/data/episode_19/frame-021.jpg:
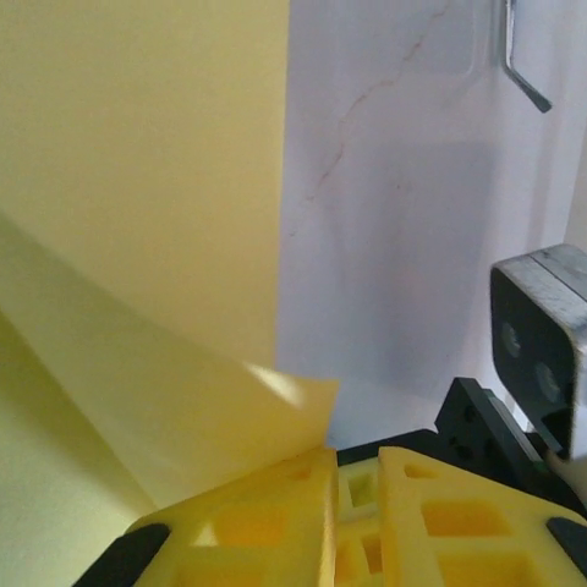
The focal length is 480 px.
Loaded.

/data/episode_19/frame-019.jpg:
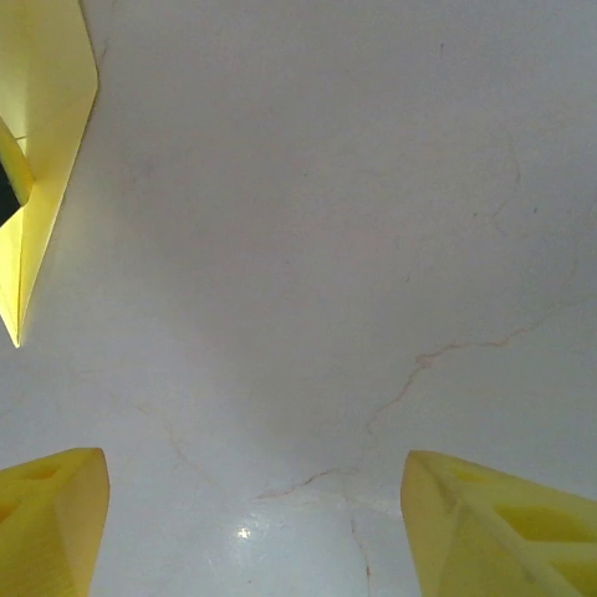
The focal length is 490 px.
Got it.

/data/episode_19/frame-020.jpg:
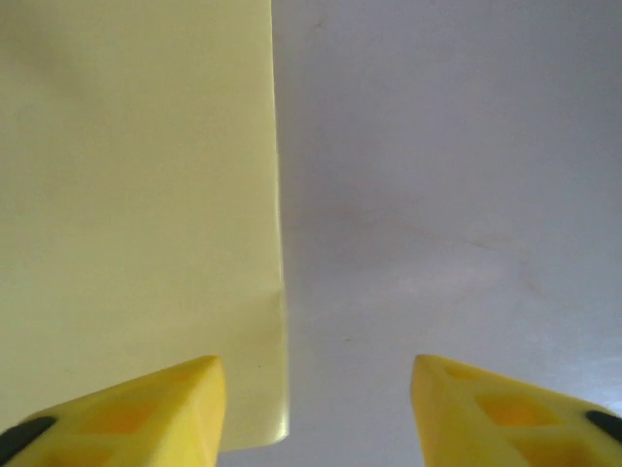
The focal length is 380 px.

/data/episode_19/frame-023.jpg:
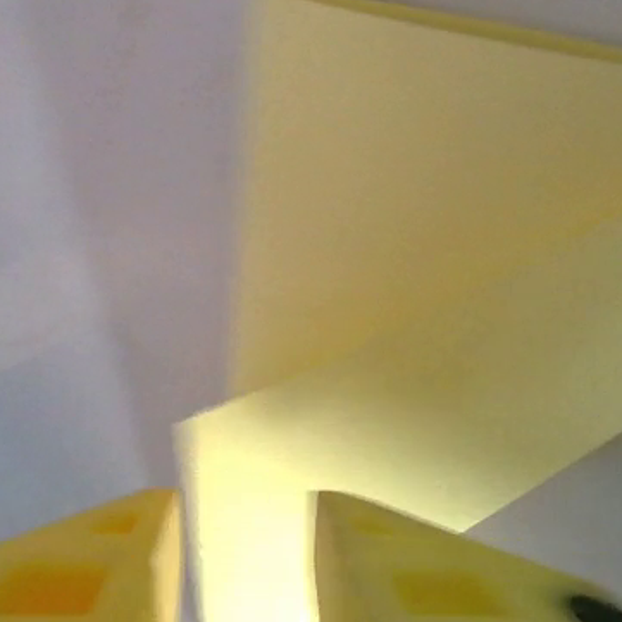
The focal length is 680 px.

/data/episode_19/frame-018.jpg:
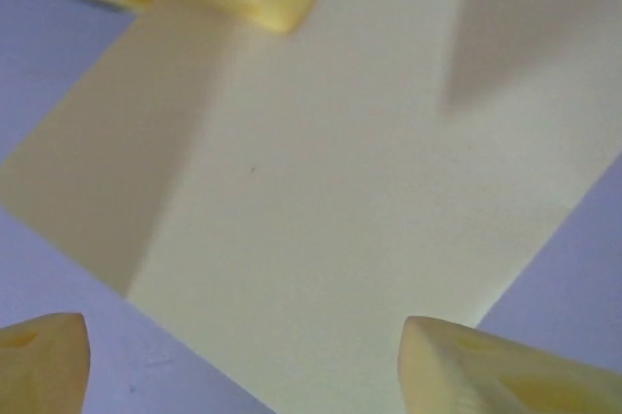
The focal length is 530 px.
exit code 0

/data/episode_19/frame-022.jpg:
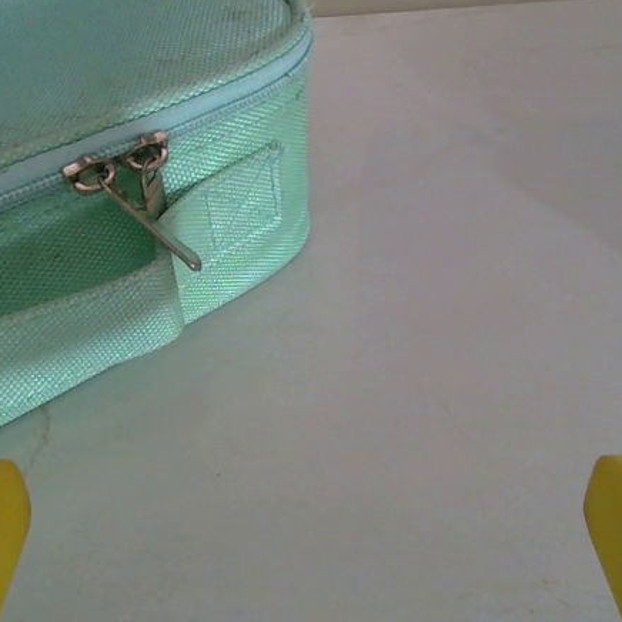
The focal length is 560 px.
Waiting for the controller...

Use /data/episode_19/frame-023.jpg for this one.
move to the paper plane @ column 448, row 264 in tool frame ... Right 0.029 metres / up 0.030 metres / forward 0.020 metres.
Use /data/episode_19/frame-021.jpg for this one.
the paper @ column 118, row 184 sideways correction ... Left 0.043 metres.
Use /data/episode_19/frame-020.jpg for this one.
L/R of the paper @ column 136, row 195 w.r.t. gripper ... Left.
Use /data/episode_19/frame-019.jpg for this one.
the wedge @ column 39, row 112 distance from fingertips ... 0.193 metres.
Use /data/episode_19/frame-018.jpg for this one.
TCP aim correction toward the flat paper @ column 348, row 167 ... Right 0.027 metres / up 0.007 metres.
